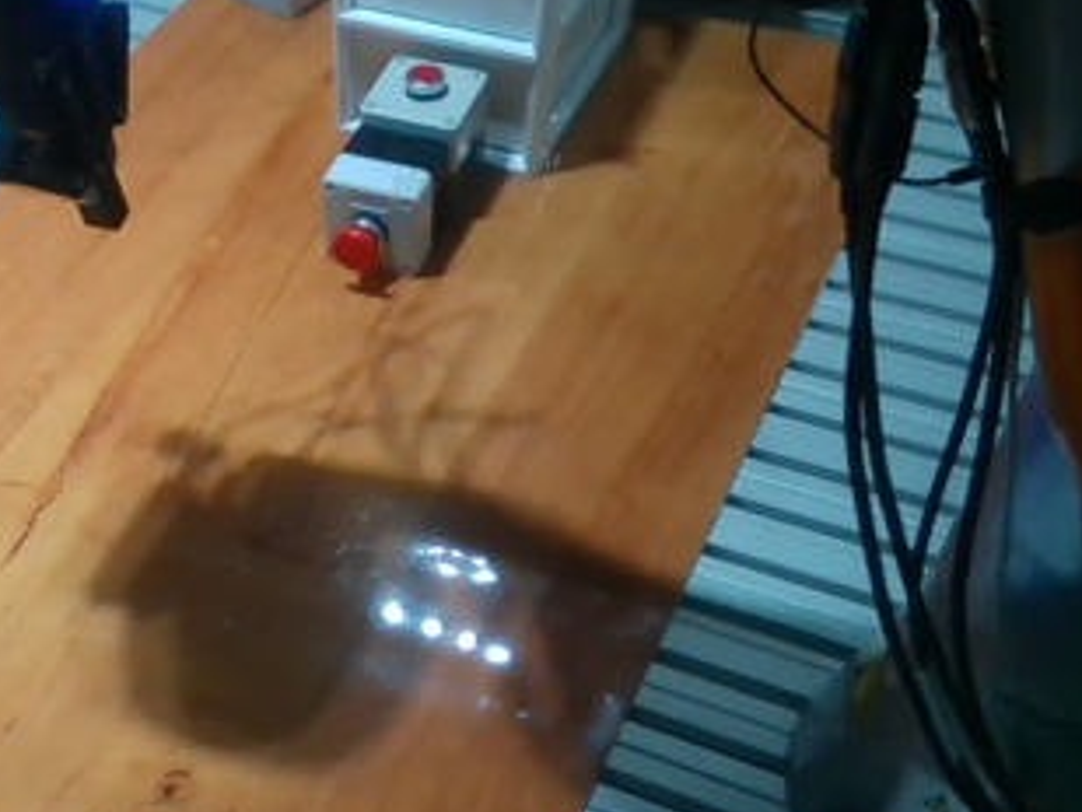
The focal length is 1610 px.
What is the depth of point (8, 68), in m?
0.72
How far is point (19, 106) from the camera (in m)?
0.74
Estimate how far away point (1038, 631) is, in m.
0.67
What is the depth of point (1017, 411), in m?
0.56
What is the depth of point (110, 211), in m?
0.83
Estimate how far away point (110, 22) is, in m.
0.80
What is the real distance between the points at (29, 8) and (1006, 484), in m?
0.47
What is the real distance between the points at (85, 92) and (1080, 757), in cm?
54.3
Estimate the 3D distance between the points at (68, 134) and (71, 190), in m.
0.03
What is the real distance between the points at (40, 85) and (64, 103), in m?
0.01
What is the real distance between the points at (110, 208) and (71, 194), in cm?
4.2
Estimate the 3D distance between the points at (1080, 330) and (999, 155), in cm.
6.4
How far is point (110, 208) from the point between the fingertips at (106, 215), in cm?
2.1
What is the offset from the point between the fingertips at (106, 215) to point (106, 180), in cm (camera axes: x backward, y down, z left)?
1.8, -1.4, -0.2
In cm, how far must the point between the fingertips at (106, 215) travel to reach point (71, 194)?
6.1
